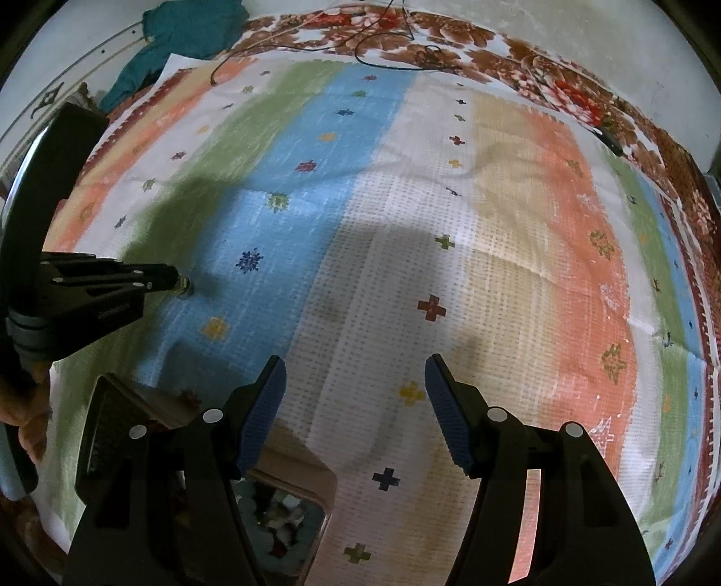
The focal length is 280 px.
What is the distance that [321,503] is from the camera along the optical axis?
8.6cm

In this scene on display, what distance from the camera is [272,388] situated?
9.8 cm

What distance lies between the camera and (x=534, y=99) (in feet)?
1.215

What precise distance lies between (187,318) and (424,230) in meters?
0.197

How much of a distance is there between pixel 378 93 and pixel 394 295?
0.316 m

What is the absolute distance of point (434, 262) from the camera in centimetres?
20.1

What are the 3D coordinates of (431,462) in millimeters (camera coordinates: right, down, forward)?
(44, 103, 144)

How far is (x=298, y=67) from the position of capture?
1.217 feet

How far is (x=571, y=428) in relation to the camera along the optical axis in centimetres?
6.2

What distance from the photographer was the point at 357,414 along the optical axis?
15.9 cm

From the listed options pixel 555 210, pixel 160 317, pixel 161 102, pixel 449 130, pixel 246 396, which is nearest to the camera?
pixel 246 396

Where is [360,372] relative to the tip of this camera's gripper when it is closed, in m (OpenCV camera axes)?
(-0.001, 0.012, 0.040)

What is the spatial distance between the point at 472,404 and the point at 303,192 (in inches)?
8.43

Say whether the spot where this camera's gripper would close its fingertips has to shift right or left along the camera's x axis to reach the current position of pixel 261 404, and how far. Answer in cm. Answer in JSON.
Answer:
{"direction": "left", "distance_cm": 3.5}

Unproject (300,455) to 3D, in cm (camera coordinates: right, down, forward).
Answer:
(-3.7, 9.9, 14.9)

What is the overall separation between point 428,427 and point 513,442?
0.101 m

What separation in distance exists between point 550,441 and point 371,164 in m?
0.257

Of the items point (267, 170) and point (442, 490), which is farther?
point (267, 170)

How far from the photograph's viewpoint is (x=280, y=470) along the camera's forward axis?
112 millimetres

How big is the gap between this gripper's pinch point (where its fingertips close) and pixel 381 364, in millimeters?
44

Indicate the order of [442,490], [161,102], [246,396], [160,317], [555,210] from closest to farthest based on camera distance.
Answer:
[246,396] < [442,490] < [160,317] < [555,210] < [161,102]

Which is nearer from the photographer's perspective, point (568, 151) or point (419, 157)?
point (419, 157)

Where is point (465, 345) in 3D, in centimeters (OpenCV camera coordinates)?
(7.1, 3.4, 17.6)

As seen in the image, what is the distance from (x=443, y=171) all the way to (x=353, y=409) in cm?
22.7

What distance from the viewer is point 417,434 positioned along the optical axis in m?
0.152

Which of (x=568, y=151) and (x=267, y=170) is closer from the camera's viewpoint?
(x=267, y=170)

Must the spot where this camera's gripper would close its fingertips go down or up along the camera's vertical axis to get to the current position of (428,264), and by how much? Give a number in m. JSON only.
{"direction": "up", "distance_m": 0.059}
